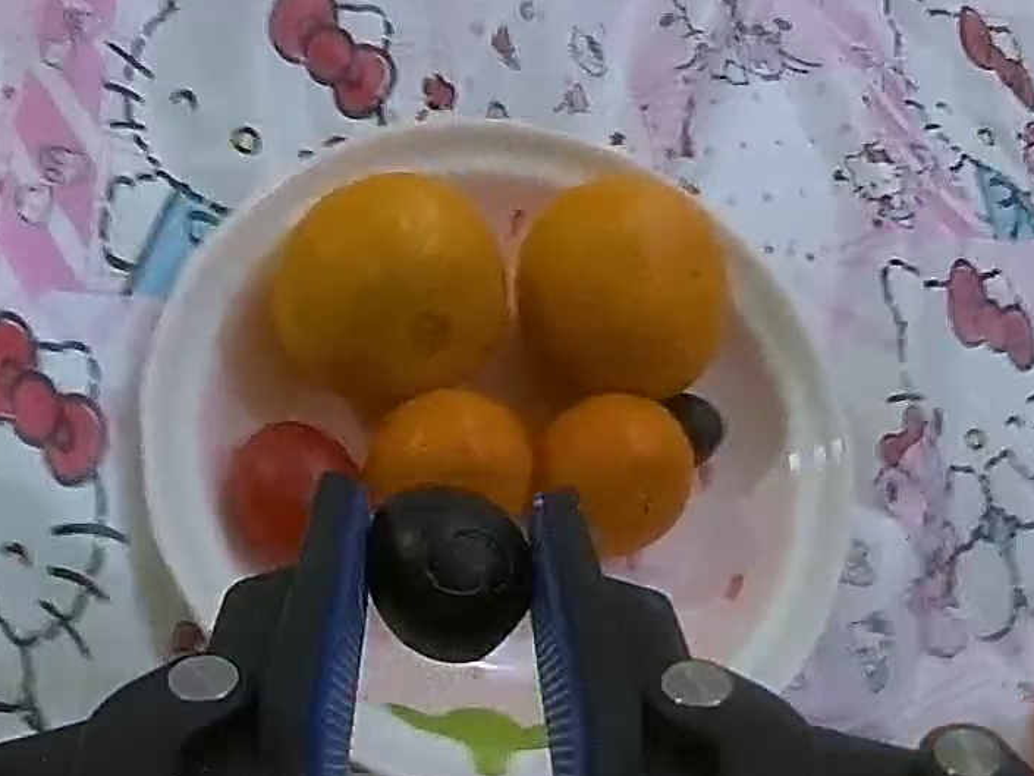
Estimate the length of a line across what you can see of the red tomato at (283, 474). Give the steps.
Real size ≈ 3.6 cm
Edge pixels: (231, 543), (318, 428)
Apparent size = sqrt((318 - 231)^2 + (543 - 428)^2) = 144 px
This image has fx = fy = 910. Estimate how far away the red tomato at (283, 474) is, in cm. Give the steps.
Distance = focal length * real size / apparent size = 910 * 3.6 / 144 = 22.8 cm
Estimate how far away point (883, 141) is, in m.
0.32
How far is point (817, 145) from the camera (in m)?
0.33
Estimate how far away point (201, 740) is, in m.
0.07
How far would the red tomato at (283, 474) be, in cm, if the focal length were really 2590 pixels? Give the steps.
Distance = focal length * real size / apparent size = 2590 * 3.6 / 144 = 64.8 cm
